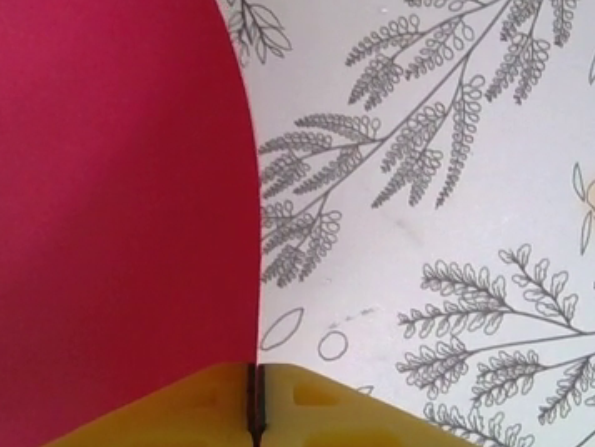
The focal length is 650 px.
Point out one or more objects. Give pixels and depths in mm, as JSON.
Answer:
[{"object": "table", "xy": [504, 90], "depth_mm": 141}]

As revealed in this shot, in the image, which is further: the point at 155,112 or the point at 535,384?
the point at 535,384

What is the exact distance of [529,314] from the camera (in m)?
0.147

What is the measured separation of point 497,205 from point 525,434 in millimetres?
50

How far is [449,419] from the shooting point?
0.476 feet

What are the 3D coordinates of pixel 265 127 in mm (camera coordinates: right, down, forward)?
(-6, -19, 129)

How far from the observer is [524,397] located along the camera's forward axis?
0.488 feet

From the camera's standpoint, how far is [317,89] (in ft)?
0.430

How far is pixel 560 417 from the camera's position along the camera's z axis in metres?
0.151

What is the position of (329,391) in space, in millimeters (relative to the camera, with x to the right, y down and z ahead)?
(4, 21, 83)

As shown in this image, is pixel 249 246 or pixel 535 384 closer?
pixel 249 246

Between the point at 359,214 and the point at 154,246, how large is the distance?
42 millimetres

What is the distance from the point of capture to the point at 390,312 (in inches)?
5.49

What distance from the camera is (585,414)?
0.153m

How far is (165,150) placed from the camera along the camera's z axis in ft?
0.402

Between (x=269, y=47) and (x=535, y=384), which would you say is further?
(x=535, y=384)

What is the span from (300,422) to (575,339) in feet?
0.316

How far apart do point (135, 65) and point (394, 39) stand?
0.053 meters
